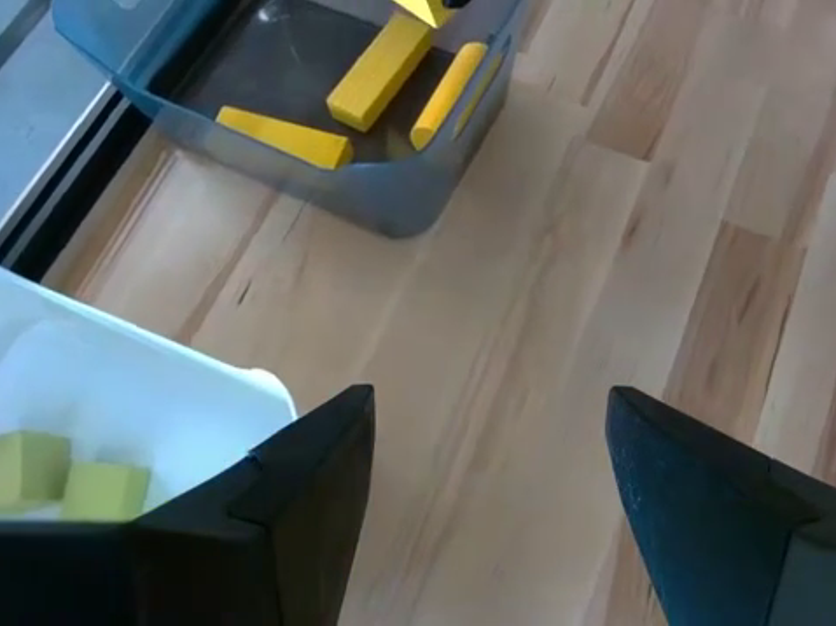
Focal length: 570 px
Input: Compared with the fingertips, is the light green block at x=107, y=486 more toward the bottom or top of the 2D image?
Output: Bottom.
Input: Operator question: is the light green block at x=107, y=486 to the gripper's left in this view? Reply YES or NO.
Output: YES.
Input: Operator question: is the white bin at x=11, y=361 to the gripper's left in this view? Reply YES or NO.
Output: YES.
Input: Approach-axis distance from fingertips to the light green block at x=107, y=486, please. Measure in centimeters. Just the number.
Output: 10.7
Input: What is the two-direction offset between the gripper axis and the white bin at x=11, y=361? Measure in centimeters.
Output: left by 23.0, then down by 6.2
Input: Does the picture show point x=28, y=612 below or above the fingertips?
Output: Below.
